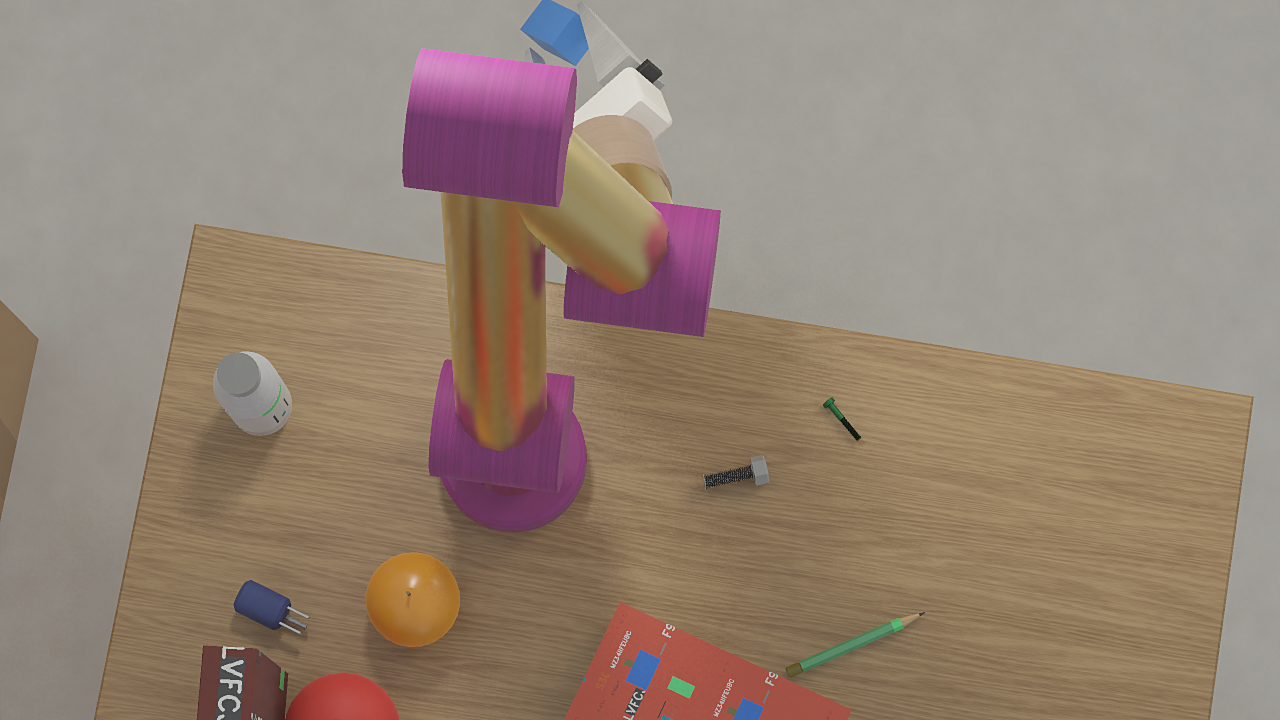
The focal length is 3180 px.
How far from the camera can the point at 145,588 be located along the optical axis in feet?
7.727

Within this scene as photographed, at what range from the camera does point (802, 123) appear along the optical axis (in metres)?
3.133

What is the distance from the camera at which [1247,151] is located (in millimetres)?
3120

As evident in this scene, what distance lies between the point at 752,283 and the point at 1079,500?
79.7cm

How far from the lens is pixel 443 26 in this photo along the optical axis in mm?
3159

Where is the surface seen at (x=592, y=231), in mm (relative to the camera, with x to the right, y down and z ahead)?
(-29, -78, 1934)

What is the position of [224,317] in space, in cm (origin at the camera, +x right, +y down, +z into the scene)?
(-31.2, -3.2, 239.4)

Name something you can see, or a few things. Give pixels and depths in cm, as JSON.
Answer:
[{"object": "bottle", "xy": [252, 393], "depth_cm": 227.3}, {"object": "bolt", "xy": [745, 473], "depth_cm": 235.1}]

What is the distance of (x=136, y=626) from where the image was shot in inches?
92.51

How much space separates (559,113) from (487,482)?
1.494ft

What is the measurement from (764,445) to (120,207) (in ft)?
3.258

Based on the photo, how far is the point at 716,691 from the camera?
229.9 cm

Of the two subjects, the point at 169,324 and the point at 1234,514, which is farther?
the point at 169,324

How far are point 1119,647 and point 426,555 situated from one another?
512 mm

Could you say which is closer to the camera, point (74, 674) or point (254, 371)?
point (254, 371)

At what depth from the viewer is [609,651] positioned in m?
2.306

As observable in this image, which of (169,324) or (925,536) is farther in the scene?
(169,324)

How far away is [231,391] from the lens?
225.7 centimetres
